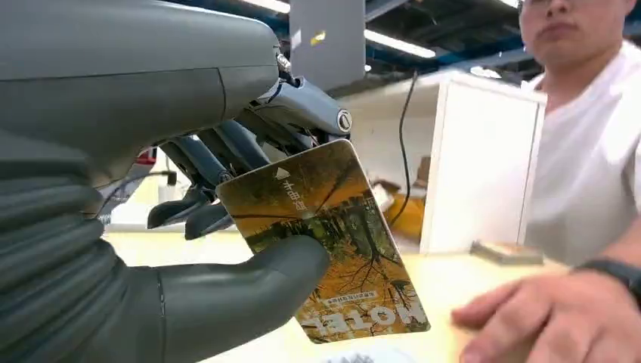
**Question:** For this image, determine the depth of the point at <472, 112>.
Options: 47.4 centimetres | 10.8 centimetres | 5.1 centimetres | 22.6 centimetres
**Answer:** 47.4 centimetres

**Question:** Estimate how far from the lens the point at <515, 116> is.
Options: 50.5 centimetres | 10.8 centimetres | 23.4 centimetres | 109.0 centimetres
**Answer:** 50.5 centimetres

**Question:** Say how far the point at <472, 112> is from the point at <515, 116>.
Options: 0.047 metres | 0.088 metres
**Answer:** 0.088 metres

